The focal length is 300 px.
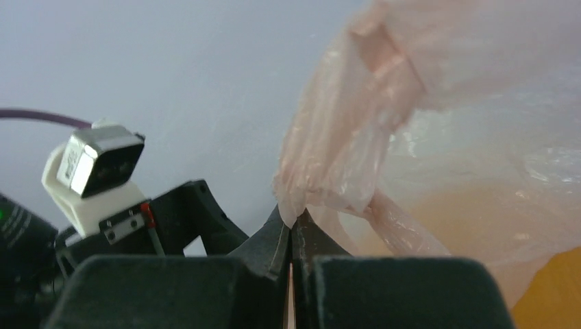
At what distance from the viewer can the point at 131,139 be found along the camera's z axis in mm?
204

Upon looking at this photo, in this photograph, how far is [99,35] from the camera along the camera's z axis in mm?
465

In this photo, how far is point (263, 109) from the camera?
626 mm

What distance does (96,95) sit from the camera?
0.506 metres

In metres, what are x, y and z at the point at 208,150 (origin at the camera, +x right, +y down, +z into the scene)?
(-0.180, -0.037, 0.631)

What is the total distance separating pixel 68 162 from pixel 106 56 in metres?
0.388

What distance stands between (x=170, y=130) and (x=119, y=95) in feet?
0.344

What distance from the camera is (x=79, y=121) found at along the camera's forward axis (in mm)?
517

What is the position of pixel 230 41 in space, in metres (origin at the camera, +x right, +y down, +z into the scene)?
(-0.114, -0.230, 0.537)

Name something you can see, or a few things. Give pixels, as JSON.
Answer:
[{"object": "bag", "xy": [336, 157]}]

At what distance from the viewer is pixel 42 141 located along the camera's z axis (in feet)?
1.707

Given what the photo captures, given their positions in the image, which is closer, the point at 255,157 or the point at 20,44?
the point at 20,44

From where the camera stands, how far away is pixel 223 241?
0.254 m

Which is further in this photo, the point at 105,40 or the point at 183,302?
the point at 105,40

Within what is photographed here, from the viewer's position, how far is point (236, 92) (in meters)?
0.589

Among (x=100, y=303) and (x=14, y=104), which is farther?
(x=14, y=104)

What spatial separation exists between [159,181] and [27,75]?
27.6 cm

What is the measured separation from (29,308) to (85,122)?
1.289 feet
